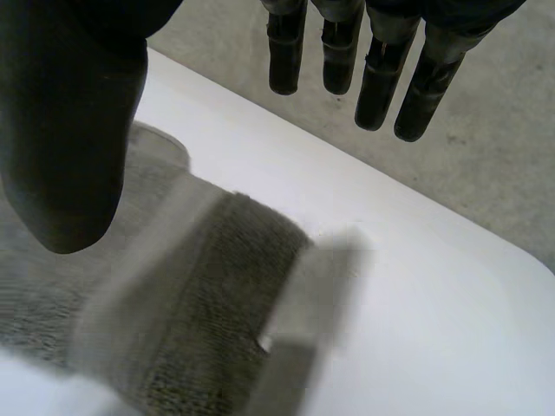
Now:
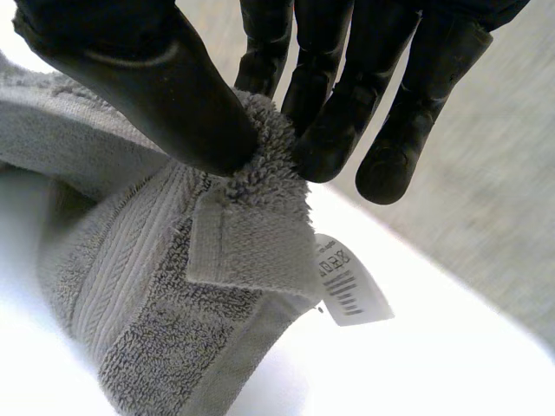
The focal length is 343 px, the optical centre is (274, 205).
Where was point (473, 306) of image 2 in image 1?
[463, 226]
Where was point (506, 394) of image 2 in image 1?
[519, 300]
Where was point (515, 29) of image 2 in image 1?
out of view
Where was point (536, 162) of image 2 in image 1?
[511, 62]
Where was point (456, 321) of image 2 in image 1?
[453, 239]
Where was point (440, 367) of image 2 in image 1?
[455, 281]
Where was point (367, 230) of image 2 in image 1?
[343, 164]
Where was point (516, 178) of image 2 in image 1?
[492, 83]
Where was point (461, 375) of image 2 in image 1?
[476, 287]
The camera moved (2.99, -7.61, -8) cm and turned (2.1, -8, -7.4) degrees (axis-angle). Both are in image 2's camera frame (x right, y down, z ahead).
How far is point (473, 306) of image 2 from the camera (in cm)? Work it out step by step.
Same point in image 1: (463, 226)
Lens distortion: small
Corrected for the turn = (463, 226) rotated by (-2.1, 8, 7.4) degrees = (526, 271)
Parallax in x = 526 - 473 = 53 px
Pixels from centre = 526 - 274 = 252 px
Depth = (focal length * move right - pixels from centre * move ahead) / parallax = (343 * 2.99 - 252 * (-8)) / 53 = (1025.57 - (-2016)) / 53 = 3041.57 / 53 = 57.4 cm
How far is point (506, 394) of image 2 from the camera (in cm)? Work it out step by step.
Same point in image 1: (519, 300)
Lens distortion: small
Corrected for the turn = (519, 300) rotated by (-2.1, 8, 7.4) degrees = (586, 364)
Parallax in x = 586 - 506 = 80 px
Pixels from centre = 586 - 274 = 312 px
Depth = (focal length * move right - pixels from centre * move ahead) / parallax = (343 * 2.99 - 312 * (-8)) / 80 = (1025.57 - (-2496)) / 80 = 3521.57 / 80 = 44.0 cm
